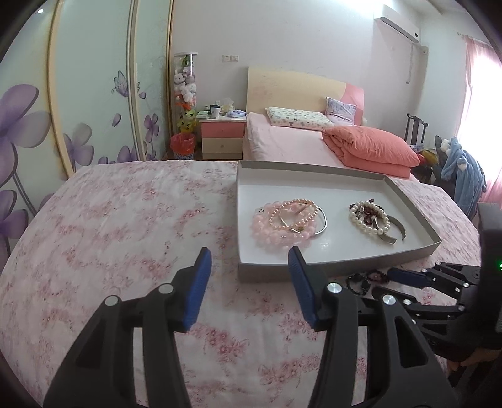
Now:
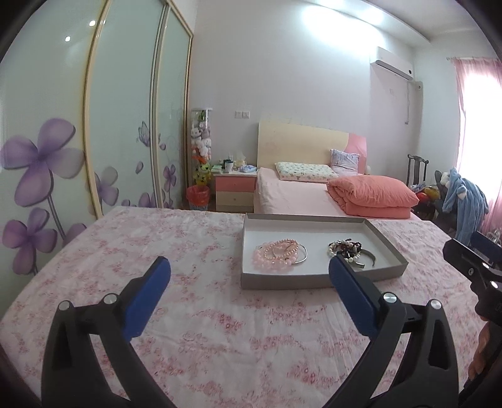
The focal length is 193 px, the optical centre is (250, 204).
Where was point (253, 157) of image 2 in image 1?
[242, 102]
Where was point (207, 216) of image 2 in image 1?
[187, 166]
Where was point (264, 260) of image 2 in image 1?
[270, 232]
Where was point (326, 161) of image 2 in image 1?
[321, 109]
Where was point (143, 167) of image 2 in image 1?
[121, 118]
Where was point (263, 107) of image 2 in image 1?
[253, 51]
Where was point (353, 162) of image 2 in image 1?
[350, 113]
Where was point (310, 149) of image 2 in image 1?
[304, 95]
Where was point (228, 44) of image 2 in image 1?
out of view
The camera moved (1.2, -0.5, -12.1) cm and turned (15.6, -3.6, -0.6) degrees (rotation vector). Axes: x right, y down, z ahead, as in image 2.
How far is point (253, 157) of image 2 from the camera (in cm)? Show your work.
Match in image 1: (242, 102)
Lens distortion: too large to triangulate
Depth by eye ≈ 231.8 cm
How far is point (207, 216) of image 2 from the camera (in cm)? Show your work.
Match in image 1: (187, 166)
Lens distortion: small
Corrected for the turn = (187, 166) rotated by (-15.6, 3.6, 0.6) degrees = (201, 219)
Parallax in x = 201 - 207 = -6 px, too small to triangulate
Depth by eye ≈ 50.6 cm
